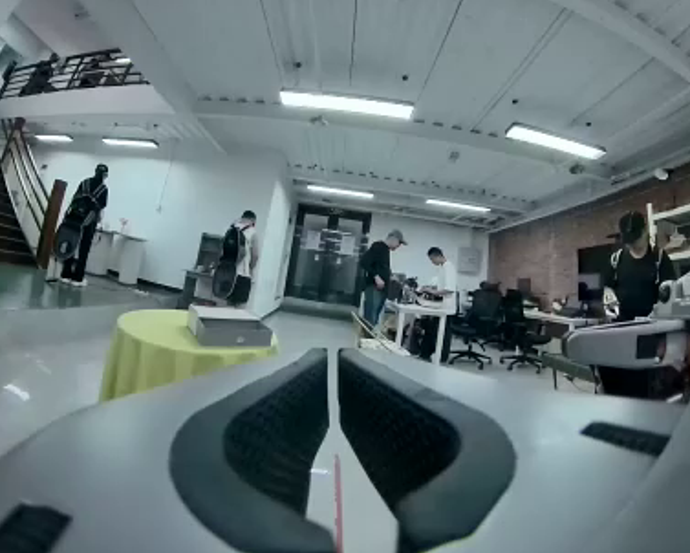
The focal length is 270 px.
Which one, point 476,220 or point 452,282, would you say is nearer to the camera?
point 452,282

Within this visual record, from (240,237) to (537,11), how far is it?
12.309 ft

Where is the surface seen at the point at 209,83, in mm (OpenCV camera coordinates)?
(-1575, -2173, 2461)

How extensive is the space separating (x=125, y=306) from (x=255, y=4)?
325.8 cm

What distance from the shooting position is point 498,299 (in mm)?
3855

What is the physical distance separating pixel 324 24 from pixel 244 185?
9.668ft

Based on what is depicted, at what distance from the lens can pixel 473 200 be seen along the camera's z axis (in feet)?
16.598

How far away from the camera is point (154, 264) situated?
13.004 feet

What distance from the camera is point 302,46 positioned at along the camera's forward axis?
188.0cm

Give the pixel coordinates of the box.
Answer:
(231, 326)

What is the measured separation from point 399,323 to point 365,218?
2.826 m

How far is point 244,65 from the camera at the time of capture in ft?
7.071

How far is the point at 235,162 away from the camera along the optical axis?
409.5 cm

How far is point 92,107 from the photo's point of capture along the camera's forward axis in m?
2.674

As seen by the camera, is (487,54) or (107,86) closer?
(487,54)

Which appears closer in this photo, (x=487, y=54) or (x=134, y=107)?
(x=487, y=54)

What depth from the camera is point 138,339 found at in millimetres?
723

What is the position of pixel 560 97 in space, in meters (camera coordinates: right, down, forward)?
(2.238, -1.673, 2.021)
